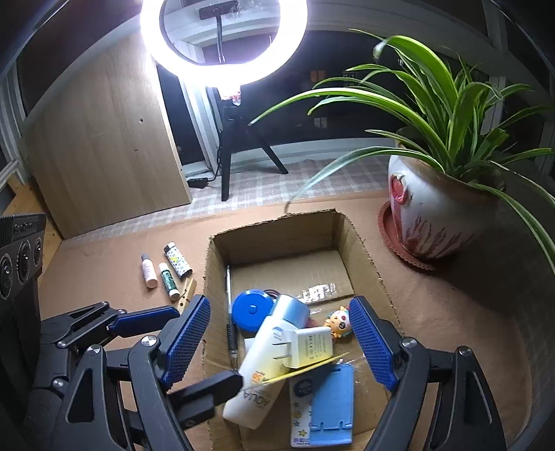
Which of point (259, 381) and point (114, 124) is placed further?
point (114, 124)

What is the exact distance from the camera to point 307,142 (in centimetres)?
48.3

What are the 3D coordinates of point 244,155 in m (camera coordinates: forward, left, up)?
(0.490, 0.082, 0.208)

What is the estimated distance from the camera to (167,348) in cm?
6.8

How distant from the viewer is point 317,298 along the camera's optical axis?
24.1 cm

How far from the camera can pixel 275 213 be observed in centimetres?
35.5

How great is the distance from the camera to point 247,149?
1.597 feet

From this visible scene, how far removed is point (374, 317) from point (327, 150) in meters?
0.468

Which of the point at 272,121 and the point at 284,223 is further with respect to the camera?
the point at 272,121

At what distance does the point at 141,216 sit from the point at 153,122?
0.734 feet

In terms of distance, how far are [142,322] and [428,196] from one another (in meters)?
0.273

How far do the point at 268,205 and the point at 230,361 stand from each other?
0.261 meters

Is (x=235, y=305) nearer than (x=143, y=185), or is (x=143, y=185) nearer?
(x=235, y=305)

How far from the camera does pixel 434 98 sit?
0.399 feet

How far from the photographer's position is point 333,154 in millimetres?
473

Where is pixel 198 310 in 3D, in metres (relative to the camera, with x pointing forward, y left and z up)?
(0.098, 0.040, -0.035)

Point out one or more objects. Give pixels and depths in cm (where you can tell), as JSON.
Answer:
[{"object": "white power adapter", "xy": [309, 350], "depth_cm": 16.7}, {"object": "blue stand", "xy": [333, 406], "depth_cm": 13.3}, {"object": "potted plant", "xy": [434, 215], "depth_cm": 17.2}, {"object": "blue round tape measure", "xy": [252, 311], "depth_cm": 22.3}, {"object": "pen", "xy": [229, 302], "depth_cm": 24.9}, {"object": "wooden panel", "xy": [97, 156]}]

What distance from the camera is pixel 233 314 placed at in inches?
8.87
